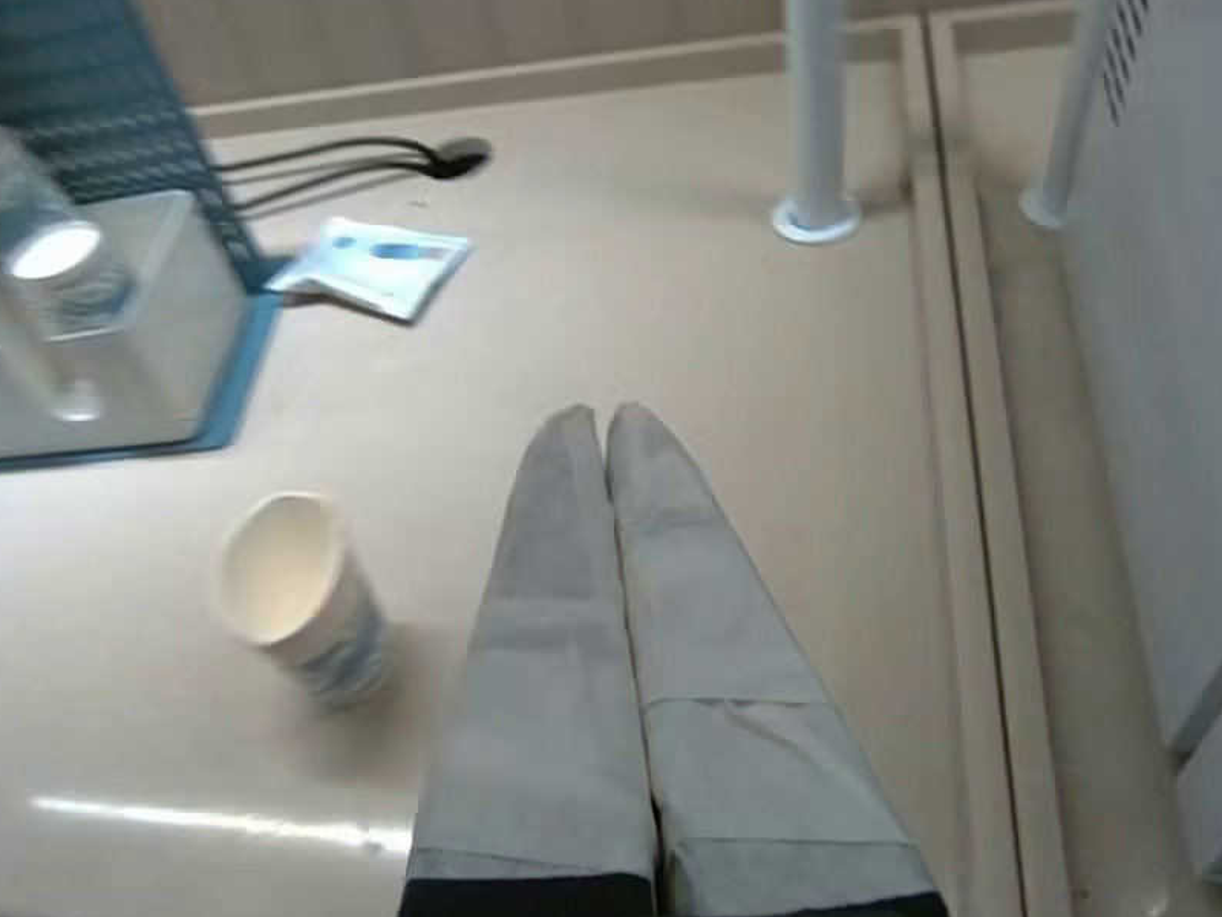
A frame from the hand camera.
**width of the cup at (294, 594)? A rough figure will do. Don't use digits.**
sixty-four millimetres

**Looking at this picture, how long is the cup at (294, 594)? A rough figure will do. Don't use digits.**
one hundred four millimetres

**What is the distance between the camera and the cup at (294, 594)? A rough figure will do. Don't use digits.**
four hundred sixty-one millimetres

